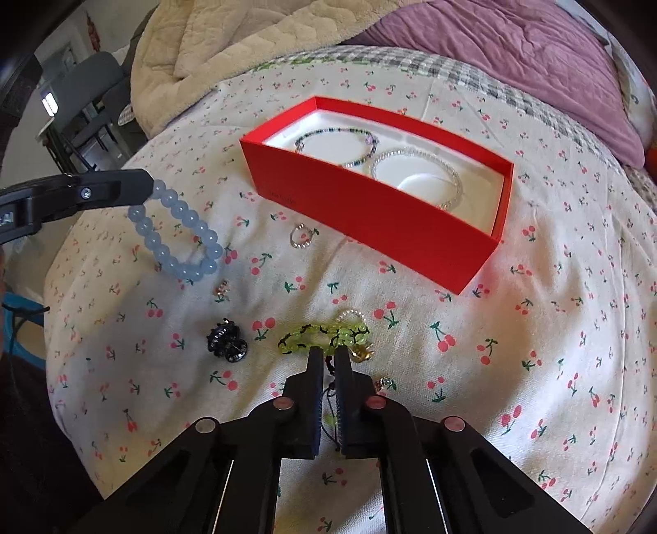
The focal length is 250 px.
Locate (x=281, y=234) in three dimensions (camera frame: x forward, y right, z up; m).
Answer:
(0.177, -0.034, 0.039)

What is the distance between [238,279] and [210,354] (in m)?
0.054

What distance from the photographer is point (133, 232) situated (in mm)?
199

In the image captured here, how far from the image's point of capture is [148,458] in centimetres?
10.6

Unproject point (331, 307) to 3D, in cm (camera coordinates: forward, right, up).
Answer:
(14.9, 0.2, -1.1)

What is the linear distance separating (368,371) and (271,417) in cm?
7.4

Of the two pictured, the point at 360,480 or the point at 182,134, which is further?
the point at 182,134

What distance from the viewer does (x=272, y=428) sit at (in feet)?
0.215

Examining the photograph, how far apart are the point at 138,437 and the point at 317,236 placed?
19.2cm

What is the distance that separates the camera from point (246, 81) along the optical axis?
1.086 feet

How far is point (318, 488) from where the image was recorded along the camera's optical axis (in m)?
0.103

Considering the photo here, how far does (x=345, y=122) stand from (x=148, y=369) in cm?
24.3

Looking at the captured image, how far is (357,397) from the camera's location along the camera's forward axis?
0.083 meters

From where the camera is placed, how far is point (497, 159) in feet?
0.436

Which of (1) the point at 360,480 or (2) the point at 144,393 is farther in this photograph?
(2) the point at 144,393

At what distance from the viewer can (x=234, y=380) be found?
134 millimetres

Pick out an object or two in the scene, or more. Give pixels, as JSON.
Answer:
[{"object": "blue bead bracelet", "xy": [177, 231]}]

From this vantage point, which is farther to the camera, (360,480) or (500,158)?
(500,158)
